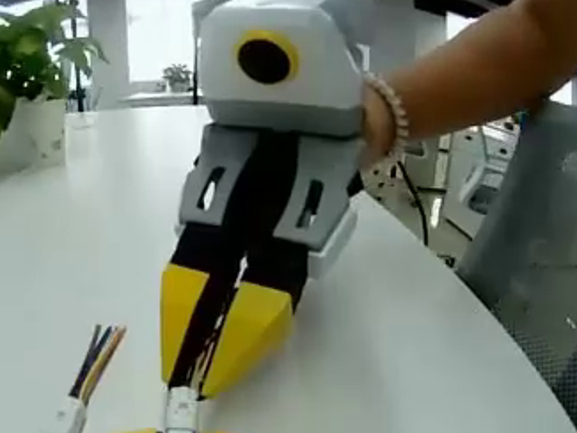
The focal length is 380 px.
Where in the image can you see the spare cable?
(75, 401)

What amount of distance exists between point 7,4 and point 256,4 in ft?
19.211

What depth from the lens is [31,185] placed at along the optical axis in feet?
1.390

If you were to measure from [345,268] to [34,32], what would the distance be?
55.5 cm

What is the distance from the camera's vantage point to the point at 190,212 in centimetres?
16.0

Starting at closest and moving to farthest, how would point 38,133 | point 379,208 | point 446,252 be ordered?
point 379,208, point 38,133, point 446,252

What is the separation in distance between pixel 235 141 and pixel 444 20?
5.553m

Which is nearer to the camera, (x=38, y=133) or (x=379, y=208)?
(x=379, y=208)

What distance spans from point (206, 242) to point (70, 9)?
59.3cm

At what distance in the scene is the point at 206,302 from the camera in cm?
14.1

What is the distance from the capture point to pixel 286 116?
0.560 ft

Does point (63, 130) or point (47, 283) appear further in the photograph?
point (63, 130)

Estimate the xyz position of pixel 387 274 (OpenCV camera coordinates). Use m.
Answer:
(0.078, 0.042, 0.279)

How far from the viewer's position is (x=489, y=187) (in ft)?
5.260

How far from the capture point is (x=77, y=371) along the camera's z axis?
14.7 centimetres

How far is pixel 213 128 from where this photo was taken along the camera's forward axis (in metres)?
0.190

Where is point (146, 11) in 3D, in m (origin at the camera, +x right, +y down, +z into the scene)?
(-1.650, -2.757, 4.158)

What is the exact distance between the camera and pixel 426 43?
14.530 feet
